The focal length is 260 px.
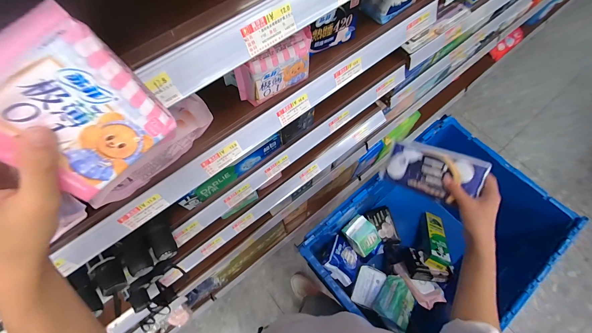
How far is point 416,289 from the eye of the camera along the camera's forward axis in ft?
2.517

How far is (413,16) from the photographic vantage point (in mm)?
511

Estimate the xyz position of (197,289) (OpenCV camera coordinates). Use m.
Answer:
(-0.448, 0.561, 1.194)

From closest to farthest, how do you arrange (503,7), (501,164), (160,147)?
1. (160,147)
2. (501,164)
3. (503,7)

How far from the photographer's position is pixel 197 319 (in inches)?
54.76

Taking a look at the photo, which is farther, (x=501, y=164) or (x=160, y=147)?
(x=501, y=164)

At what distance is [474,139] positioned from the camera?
0.752 metres

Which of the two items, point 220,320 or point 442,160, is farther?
point 220,320

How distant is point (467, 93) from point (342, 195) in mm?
1175

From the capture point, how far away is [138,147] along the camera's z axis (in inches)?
8.61

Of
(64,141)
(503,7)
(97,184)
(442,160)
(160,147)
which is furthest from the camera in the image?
(503,7)

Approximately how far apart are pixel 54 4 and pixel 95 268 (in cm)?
45.0

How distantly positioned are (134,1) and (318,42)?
11.29 inches

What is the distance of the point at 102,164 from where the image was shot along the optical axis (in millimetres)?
206

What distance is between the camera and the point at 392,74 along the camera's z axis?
0.683 m

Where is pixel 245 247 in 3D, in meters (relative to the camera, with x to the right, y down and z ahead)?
(-0.199, 0.319, 1.041)

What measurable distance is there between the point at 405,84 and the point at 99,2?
788mm

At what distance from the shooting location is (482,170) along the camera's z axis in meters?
0.468

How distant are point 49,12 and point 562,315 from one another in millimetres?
2016

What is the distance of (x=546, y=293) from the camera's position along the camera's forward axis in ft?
4.385

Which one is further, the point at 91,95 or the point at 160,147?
the point at 160,147

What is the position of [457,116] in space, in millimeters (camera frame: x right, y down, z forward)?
(1120, -344, 1819)

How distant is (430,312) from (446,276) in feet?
0.391
